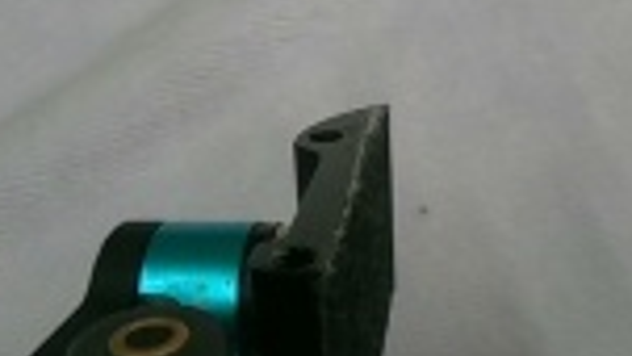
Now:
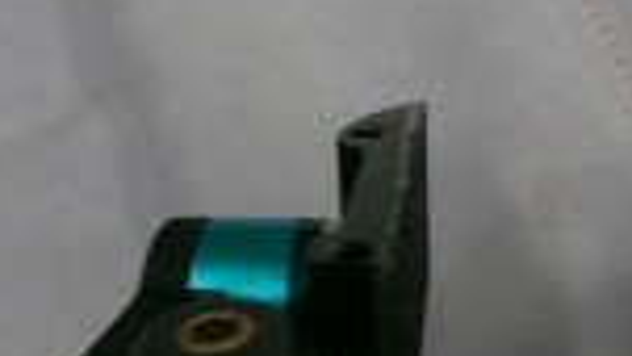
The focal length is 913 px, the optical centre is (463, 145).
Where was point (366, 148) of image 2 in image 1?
on the gripper
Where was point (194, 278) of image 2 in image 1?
on the gripper
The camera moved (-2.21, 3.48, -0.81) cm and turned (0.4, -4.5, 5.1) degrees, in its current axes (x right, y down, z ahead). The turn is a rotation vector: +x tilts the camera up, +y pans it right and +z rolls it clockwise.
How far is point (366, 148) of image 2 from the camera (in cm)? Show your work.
In image 1: it moves with the camera, so can't triangulate
Estimated depth: about 9.2 cm
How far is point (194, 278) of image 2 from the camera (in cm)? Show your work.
In image 1: it moves with the camera, so can't triangulate
Estimated depth: about 8.0 cm
